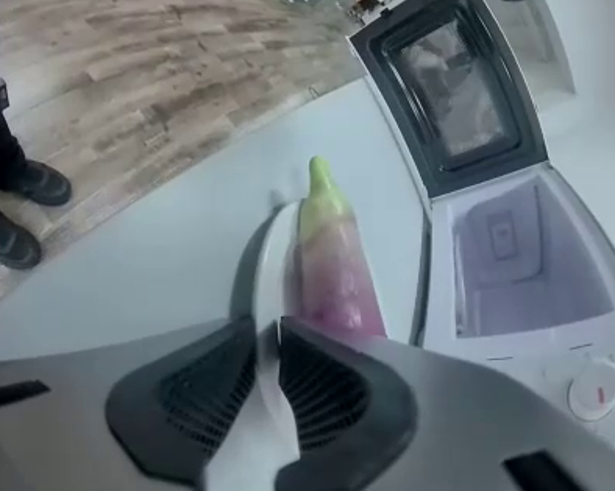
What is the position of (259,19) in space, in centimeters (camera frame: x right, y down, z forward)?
(-35.6, -200.3, 149.1)

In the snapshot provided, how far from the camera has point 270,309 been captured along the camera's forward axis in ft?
0.40

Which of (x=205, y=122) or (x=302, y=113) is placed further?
(x=205, y=122)

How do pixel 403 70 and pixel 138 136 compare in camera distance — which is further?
pixel 138 136

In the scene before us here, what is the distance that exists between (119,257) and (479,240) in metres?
0.61

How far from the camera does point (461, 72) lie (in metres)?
0.31

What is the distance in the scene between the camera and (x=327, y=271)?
12.7 centimetres

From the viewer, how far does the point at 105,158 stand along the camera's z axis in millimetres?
616

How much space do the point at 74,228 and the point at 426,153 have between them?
0.99 metres

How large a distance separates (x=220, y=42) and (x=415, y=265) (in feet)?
5.50

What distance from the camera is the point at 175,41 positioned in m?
0.84

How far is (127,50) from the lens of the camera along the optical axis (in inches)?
25.24

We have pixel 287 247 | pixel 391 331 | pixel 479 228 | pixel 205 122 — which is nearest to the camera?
pixel 287 247

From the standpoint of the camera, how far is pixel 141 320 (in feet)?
0.25

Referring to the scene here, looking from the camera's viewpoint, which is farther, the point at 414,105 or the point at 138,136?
the point at 138,136

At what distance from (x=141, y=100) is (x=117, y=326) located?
3.598 ft

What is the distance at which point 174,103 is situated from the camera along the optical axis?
84.3cm

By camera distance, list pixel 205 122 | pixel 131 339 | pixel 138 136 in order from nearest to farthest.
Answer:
pixel 131 339
pixel 138 136
pixel 205 122

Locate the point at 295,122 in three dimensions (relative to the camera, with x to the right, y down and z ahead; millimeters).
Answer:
(-7, -99, 174)

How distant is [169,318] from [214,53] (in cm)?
160.2

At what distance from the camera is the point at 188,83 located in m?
0.90

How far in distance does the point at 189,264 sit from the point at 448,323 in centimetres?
29.5

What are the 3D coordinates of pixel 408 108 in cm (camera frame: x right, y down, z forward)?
(19.6, -24.5, 38.3)
